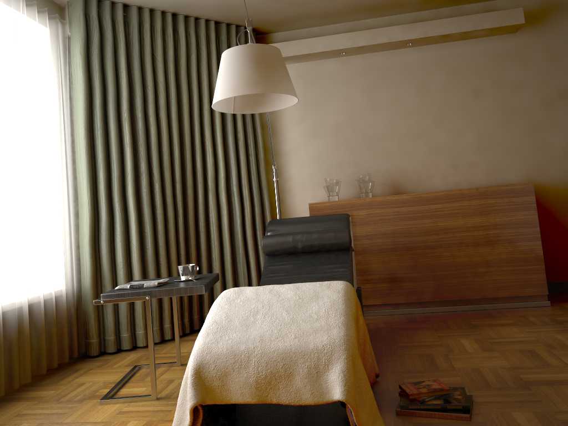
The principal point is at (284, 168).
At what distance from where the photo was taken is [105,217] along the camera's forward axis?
334 cm

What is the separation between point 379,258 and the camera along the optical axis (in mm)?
3744

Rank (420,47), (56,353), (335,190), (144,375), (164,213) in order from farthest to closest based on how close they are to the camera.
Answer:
(420,47), (335,190), (164,213), (56,353), (144,375)

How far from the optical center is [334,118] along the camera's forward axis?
4325mm

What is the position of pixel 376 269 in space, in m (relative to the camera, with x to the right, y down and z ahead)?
(0.71, 0.77, 3.74)

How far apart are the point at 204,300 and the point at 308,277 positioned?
1.20 metres

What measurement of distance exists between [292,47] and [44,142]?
83.8 inches

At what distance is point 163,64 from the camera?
3740 millimetres

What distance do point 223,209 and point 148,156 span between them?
2.38ft

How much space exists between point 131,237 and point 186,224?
48cm

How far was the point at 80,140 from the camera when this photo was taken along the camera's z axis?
3338mm

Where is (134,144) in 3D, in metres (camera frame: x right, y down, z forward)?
(-1.09, -0.18, 3.58)

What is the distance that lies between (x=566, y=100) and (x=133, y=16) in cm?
350

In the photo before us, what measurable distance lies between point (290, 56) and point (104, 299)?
2588 millimetres

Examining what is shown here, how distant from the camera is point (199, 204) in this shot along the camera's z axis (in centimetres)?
384

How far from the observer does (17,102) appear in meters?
2.84

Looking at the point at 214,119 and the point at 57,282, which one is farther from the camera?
the point at 214,119

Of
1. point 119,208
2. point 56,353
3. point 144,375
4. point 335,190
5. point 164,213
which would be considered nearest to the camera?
point 144,375

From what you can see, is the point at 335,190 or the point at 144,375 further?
the point at 335,190

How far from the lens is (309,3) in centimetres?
389

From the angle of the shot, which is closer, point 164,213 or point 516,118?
point 164,213

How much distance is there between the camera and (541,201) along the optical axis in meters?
3.99

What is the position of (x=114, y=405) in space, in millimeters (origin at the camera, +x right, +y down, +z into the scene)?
(-808, 1126, 2335)
